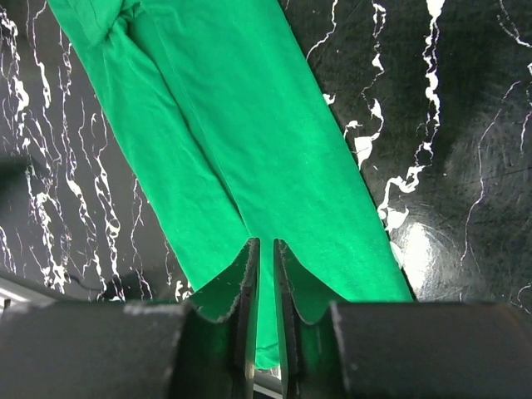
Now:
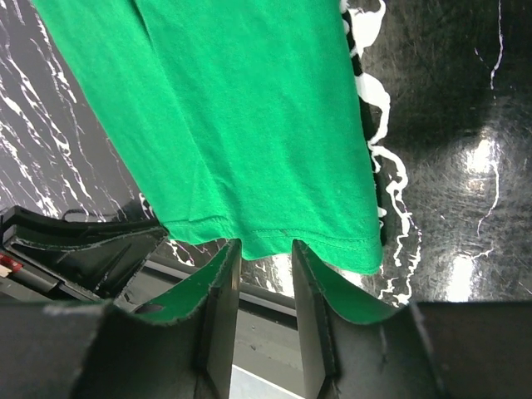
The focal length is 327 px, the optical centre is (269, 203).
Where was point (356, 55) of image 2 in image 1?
[387, 231]
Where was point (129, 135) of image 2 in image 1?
[195, 238]
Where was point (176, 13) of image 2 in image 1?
[273, 178]
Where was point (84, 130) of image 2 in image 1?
[144, 222]
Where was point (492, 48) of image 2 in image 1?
[461, 246]
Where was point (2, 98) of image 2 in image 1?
[66, 180]
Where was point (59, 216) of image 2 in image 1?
[64, 285]
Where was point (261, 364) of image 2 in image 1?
out of view
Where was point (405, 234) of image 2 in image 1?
hidden
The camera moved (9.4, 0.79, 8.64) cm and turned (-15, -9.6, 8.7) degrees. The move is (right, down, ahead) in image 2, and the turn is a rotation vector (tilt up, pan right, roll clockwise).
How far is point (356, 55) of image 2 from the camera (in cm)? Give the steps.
Match in image 1: (387, 231)
Lens distortion: small
With the camera's turn undone = (387, 231) rotated by (15, 9.6, -8.7) degrees = (453, 119)
Parallax in x = 453 − 356 = 97 px
Pixels from centre = 453 − 269 = 184 px
Depth = (focal length × move right − pixels from centre × move ahead) ÷ parallax = (327 × 9.4 − 184 × 8.64) ÷ 97 = (3073.8 − 1589.76) ÷ 97 = 1484.04 ÷ 97 = 15.3 cm
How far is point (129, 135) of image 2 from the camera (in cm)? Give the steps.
Match in image 1: (195, 238)
Lens distortion: small
With the camera's turn undone = (195, 238) rotated by (15, 9.6, -8.7) degrees = (250, 159)
Parallax in x = 250 − 129 = 121 px
Pixels from centre = 250 − 269 = -19 px
Depth = (focal length × move right − pixels from centre × move ahead) ÷ parallax = (327 × 9.4 − (-19) × 8.64) ÷ 121 = (3073.8 − (-164.16)) ÷ 121 = 3237.96 ÷ 121 = 26.8 cm
